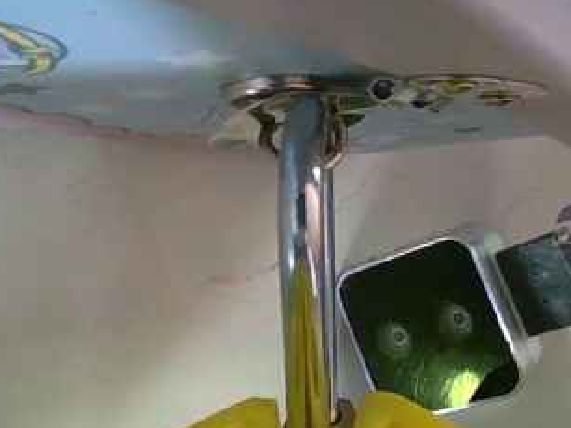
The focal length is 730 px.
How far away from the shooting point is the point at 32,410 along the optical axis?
11.7 centimetres

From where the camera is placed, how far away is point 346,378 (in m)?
0.201

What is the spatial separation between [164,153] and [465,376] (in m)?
0.096

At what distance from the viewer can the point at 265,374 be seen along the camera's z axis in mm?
171

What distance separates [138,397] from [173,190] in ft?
0.128

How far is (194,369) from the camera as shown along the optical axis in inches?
5.91

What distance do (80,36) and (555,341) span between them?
0.500 ft

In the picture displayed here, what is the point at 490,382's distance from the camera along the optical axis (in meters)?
0.181

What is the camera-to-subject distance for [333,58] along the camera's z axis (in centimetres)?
6.7

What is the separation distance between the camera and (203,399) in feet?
0.502

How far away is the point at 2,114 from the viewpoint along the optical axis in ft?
0.325

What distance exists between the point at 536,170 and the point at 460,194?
0.412ft

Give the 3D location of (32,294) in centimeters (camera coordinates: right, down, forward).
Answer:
(-4.0, 1.3, 11.7)

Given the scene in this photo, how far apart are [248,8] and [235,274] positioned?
4.42 inches

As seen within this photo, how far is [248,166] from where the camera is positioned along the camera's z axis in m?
0.165

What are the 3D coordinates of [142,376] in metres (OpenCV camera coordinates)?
(-0.026, 0.030, 0.138)

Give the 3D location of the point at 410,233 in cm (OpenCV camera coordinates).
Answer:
(4.2, 0.6, 24.4)
